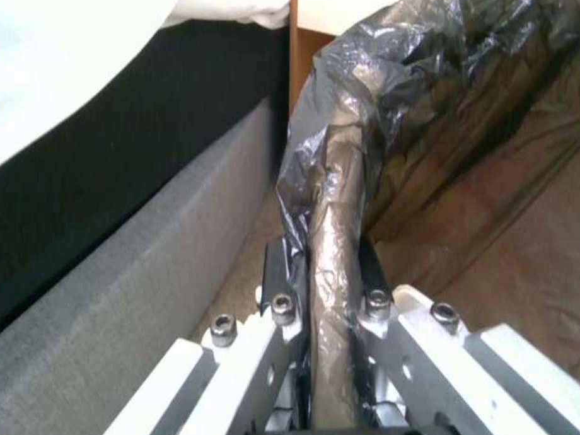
From the camera's viewpoint, the closer of the spot at (253, 362) and the spot at (130, 92) is the spot at (253, 362).
From the viewpoint of this photo, the spot at (101, 251) is 330 millimeters away.
Looking through the camera, the spot at (443, 94) is about 136 millimeters away.
The distance from the spot at (470, 9) to the spot at (253, 362) is 135 millimeters.
The estimated depth of the spot at (470, 9) from the camera is 127 millimeters.
